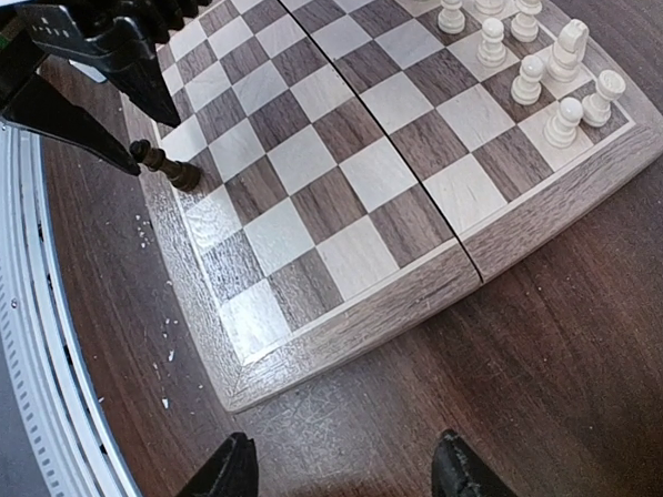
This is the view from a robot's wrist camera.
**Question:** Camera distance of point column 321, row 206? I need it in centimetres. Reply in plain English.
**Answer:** Point column 321, row 206 appears at a camera distance of 18.4 centimetres.

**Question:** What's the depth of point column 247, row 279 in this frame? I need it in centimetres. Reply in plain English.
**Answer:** The z-distance from the camera to point column 247, row 279 is 18.8 centimetres.

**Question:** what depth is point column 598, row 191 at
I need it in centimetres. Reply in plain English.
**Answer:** Point column 598, row 191 has a depth from the camera of 14.7 centimetres.

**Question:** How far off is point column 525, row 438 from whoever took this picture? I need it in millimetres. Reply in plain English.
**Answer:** From where the picture was taken, point column 525, row 438 is about 157 millimetres away.

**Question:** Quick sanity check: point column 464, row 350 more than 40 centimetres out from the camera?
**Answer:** nope

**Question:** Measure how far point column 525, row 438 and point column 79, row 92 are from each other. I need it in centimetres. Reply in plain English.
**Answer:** Point column 525, row 438 and point column 79, row 92 are 48.5 centimetres apart.

